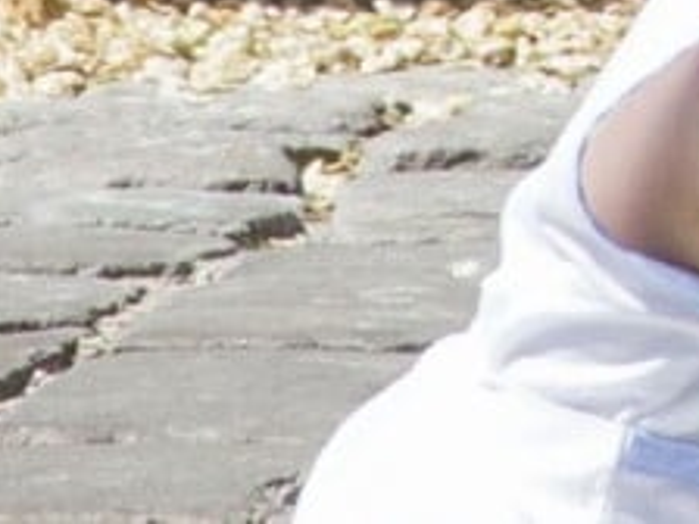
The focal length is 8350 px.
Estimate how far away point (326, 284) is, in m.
4.950
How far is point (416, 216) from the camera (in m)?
5.369
